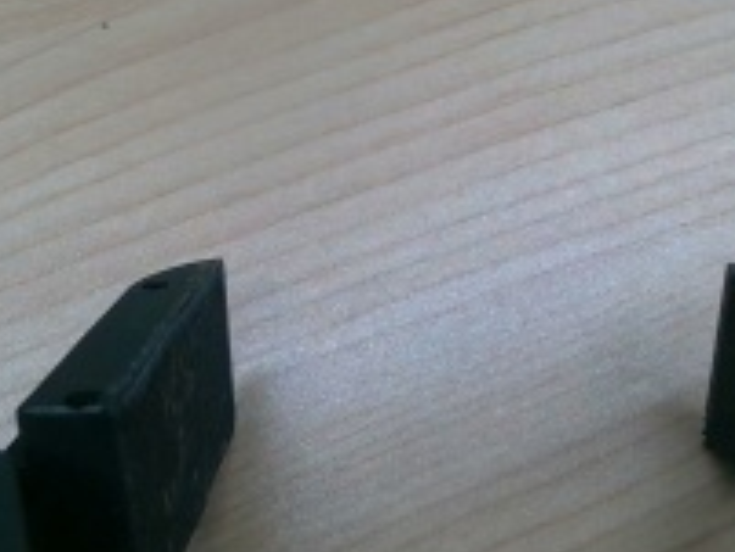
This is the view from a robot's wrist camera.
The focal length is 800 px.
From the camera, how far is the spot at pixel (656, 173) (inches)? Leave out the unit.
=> 5
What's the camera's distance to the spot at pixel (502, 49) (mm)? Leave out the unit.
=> 140
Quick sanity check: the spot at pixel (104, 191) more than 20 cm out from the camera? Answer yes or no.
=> no
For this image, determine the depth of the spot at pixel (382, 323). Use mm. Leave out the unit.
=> 114
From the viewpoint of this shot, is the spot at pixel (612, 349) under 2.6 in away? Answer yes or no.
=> no
